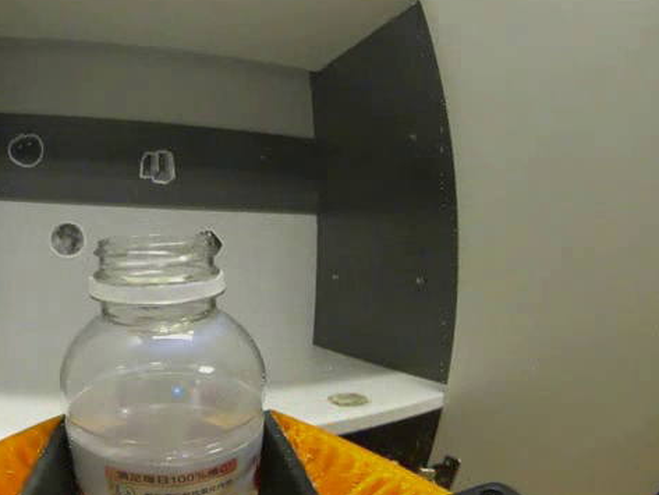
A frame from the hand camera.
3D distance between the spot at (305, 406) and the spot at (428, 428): 12.7 cm
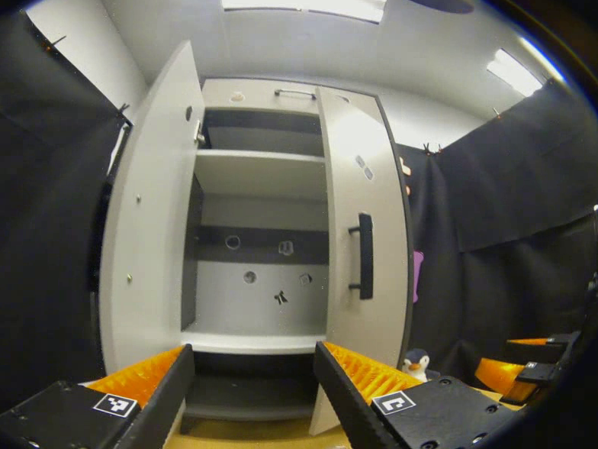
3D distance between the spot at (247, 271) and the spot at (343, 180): 40.4 cm
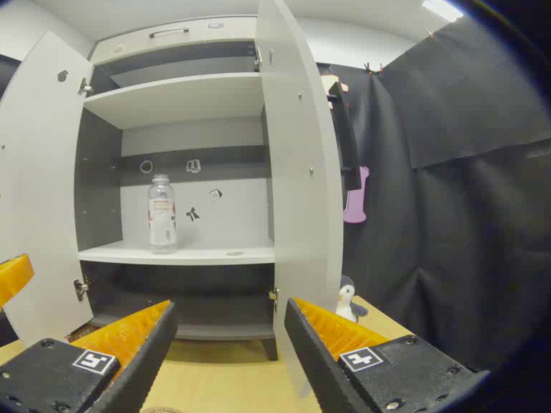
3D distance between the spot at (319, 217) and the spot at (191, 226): 55.5 cm
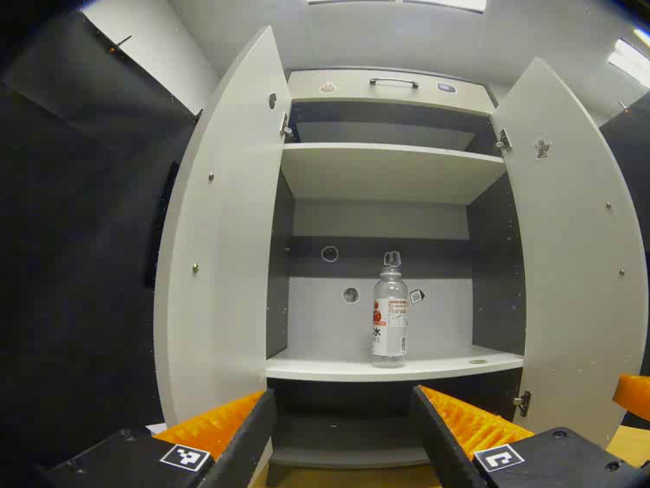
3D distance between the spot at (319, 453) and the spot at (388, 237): 56.9 cm
